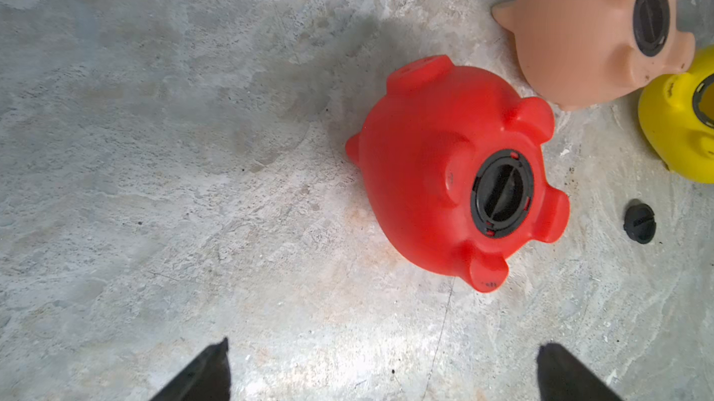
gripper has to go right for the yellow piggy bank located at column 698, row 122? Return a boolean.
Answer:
True
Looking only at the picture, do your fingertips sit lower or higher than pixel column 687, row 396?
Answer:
Higher.
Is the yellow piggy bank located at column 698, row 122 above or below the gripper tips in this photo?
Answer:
Above.
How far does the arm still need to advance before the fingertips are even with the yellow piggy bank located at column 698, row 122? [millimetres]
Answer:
About 205 millimetres.
